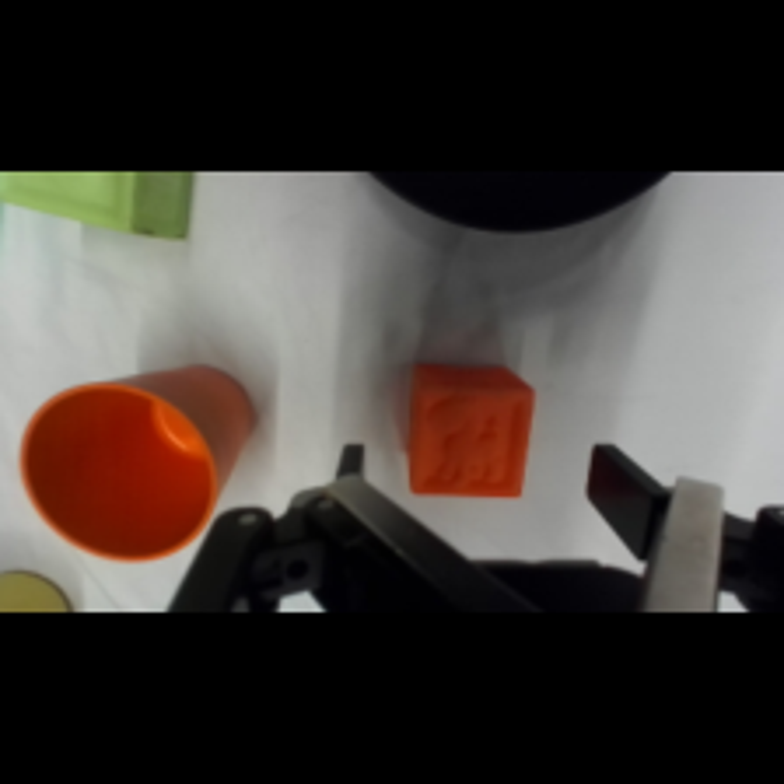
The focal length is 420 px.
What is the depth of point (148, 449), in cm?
23.2
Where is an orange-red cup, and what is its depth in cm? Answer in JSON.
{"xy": [127, 463], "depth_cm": 21.8}
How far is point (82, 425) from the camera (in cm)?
19.0
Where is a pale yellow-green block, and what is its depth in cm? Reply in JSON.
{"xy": [145, 201], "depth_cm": 17.8}
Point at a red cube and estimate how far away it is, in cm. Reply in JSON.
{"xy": [470, 428], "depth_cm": 18.8}
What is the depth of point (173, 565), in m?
0.27
